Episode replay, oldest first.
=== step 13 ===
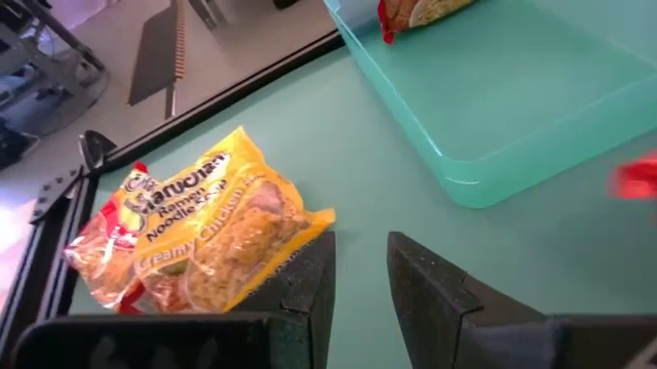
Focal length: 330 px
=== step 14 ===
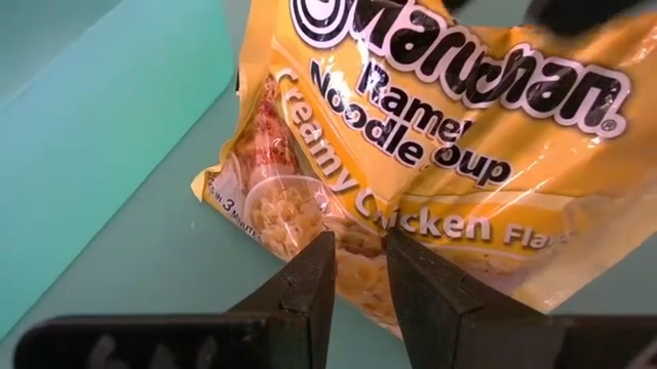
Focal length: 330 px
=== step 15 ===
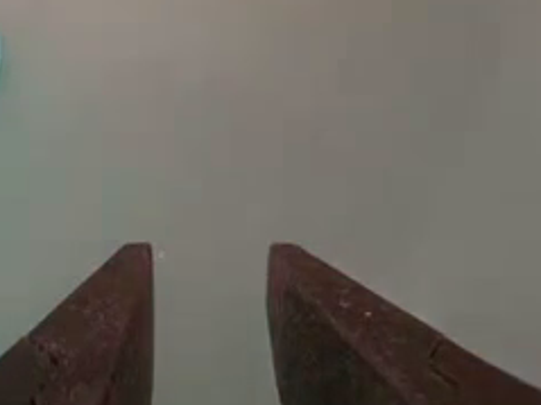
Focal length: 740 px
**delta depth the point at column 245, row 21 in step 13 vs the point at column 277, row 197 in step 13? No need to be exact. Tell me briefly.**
The point at column 245, row 21 in step 13 is 232 cm farther back.

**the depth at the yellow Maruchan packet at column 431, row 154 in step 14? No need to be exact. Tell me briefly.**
The camera is 9 cm from the yellow Maruchan packet at column 431, row 154 in step 14.

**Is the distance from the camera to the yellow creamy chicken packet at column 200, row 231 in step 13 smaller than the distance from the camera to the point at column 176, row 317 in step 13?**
Nope

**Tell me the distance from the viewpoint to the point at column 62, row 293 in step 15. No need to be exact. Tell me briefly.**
The point at column 62, row 293 in step 15 sits about 14 cm away.

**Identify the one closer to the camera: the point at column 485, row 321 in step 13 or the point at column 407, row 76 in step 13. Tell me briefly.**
Pretty sure it's the point at column 485, row 321 in step 13.

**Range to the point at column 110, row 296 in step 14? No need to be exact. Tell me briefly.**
12 cm.

